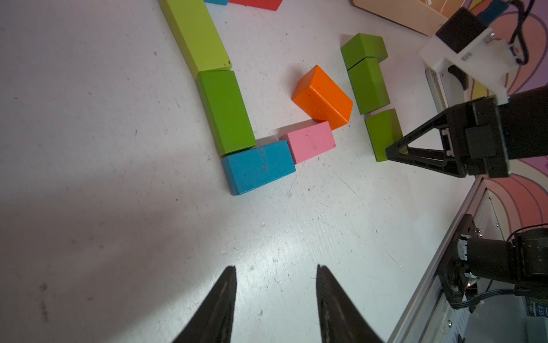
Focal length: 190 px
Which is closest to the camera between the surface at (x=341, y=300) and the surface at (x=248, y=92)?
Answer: It looks like the surface at (x=341, y=300) is nearer.
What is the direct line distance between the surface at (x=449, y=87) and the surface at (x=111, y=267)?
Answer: My estimate is 59.2 cm.
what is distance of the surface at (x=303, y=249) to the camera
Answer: Around 18.3 cm.
